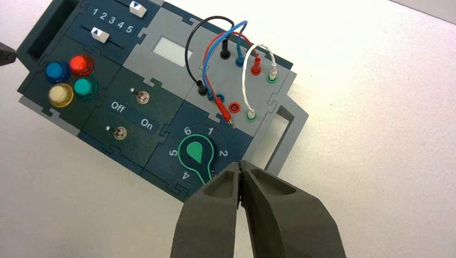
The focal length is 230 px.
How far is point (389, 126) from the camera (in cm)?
35.5
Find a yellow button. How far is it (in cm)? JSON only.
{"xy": [61, 92], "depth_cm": 29.3}
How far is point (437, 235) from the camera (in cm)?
32.8
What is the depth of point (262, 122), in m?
0.281
